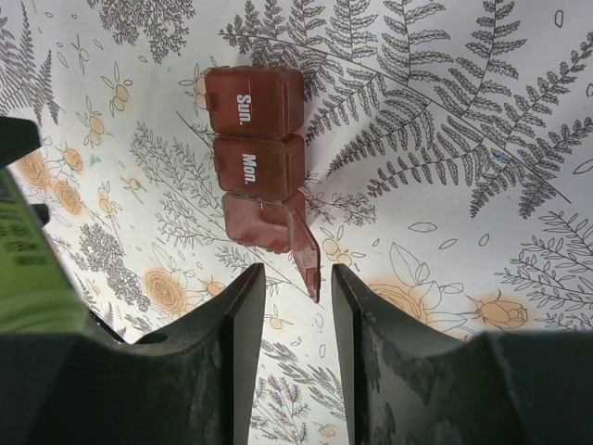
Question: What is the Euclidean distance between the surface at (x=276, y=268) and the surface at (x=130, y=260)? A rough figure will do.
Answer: about 5 inches

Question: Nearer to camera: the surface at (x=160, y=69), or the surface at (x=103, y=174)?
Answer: the surface at (x=160, y=69)

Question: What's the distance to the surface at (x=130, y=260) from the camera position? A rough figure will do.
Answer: about 11 inches

